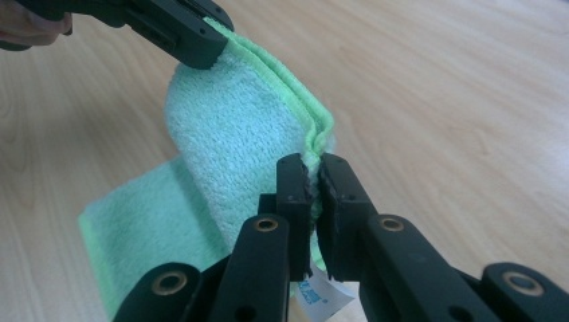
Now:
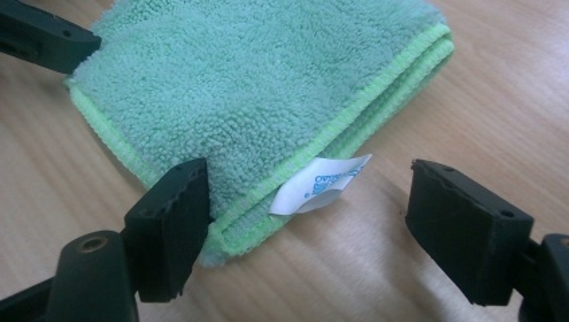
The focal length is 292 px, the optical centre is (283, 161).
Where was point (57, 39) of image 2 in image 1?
moved
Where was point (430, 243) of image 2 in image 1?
on the gripper
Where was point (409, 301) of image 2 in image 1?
out of view
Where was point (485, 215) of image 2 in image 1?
on the gripper
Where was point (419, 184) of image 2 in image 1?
on the gripper
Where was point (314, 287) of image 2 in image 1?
out of view
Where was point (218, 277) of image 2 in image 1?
out of view
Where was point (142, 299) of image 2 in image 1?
on the gripper
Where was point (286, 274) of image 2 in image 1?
out of view
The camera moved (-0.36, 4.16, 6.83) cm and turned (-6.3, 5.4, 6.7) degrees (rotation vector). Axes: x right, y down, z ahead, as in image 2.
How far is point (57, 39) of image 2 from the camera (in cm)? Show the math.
Same point in image 1: it moved, so can't triangulate
Depth by eye ≈ 11.2 cm
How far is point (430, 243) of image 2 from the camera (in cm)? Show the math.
Same point in image 1: it moves with the camera, so can't triangulate
Depth by eye ≈ 8.1 cm
